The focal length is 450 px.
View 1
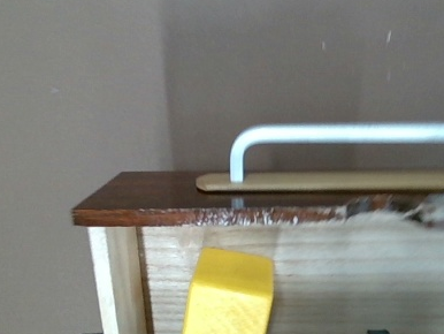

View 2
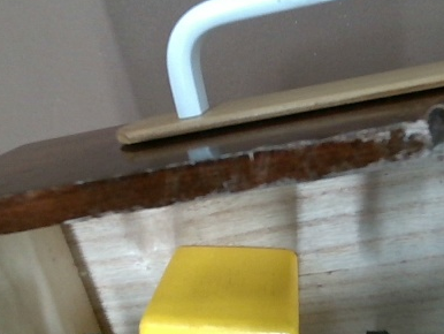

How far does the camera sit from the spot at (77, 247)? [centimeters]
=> Estimated at 18.7 cm.
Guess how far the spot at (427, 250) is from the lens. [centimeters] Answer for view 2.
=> Maybe 16.5 cm.
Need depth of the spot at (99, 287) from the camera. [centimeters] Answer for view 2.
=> Maybe 19.3 cm.
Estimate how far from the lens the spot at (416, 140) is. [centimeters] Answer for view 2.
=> About 8.4 cm from the camera.
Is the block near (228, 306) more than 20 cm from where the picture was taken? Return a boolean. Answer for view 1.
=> true
